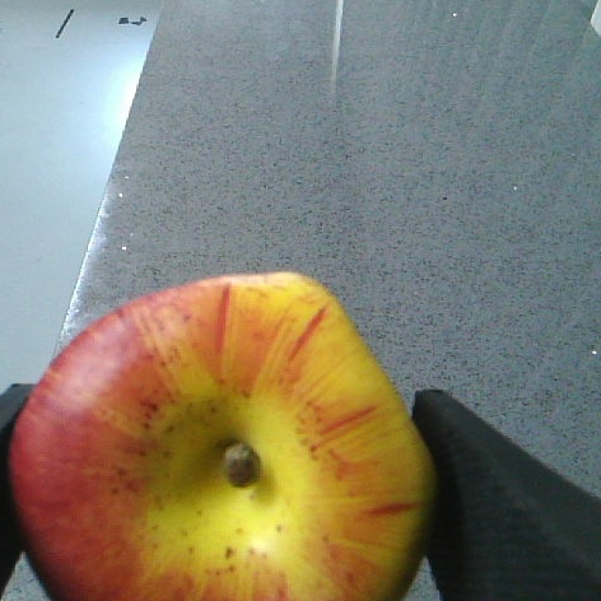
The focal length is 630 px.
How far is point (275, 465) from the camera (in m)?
0.097
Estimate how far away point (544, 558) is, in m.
0.071
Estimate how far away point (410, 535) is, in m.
0.092
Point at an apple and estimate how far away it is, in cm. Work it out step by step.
Position in the image: (217, 447)
Edges: (13, 436), (419, 436)
Size in pixels = 419 - 13 = 406 px
True size ≈ 6.2 cm
Distance = focal length · true size / size in pixels = 630 · 6.2 / 406 = 9.6 cm
